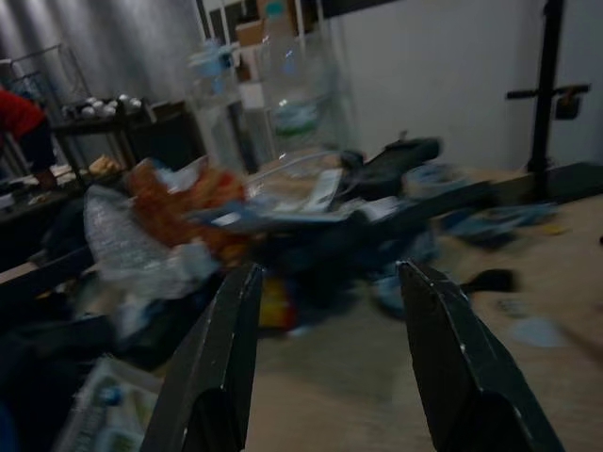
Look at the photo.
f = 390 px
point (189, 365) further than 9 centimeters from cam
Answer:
no
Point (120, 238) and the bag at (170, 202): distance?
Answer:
Just about 6.6 centimeters.
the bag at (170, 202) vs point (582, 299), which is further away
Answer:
It would be the bag at (170, 202).
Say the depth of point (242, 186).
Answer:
Depth: 37.6 centimeters.
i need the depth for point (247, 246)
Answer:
Close to 36.1 centimeters.
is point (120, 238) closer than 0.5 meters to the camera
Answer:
yes
